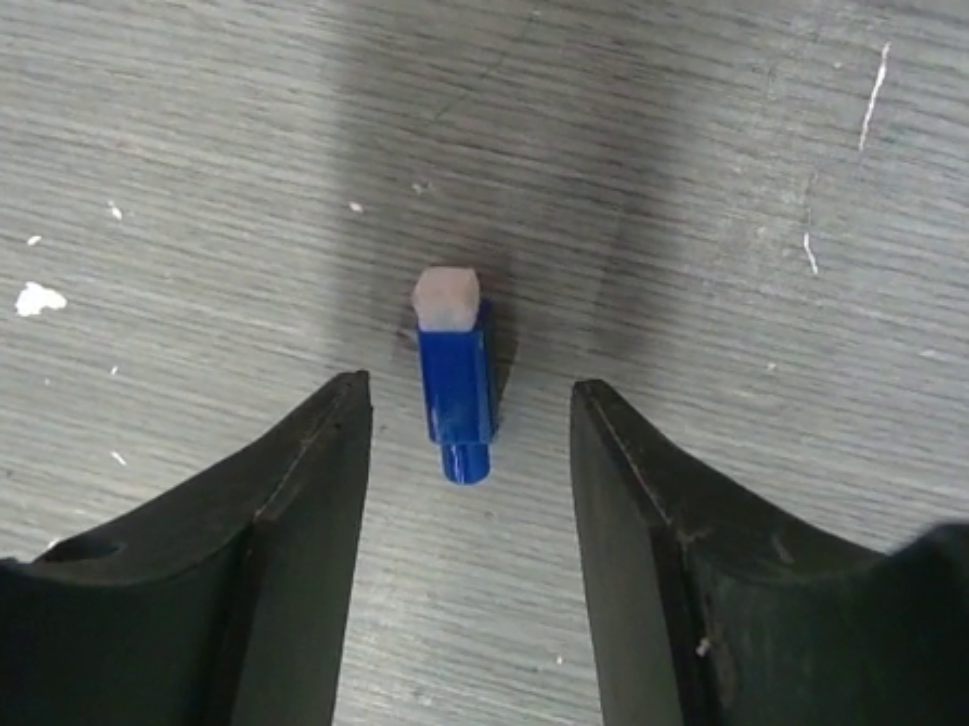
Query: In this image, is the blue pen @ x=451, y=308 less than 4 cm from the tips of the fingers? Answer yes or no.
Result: Yes
